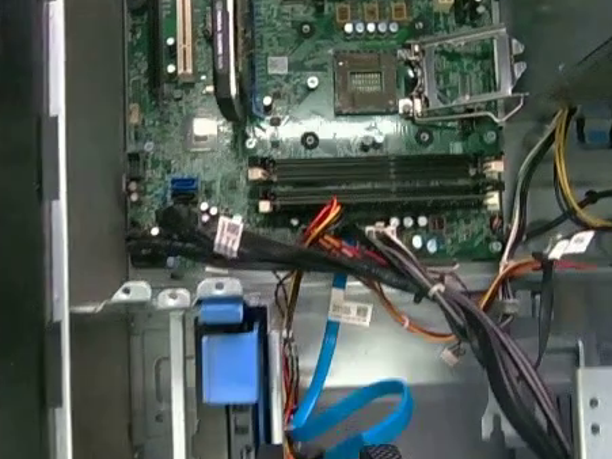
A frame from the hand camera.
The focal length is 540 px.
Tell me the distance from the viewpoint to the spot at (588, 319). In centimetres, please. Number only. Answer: 26.2
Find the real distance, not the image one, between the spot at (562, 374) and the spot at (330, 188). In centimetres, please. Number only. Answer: 20.0
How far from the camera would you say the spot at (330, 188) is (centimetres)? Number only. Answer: 35.2
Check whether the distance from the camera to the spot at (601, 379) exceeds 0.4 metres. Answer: no
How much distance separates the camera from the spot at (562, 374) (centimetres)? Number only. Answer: 36.0
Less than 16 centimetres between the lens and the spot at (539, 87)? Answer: no
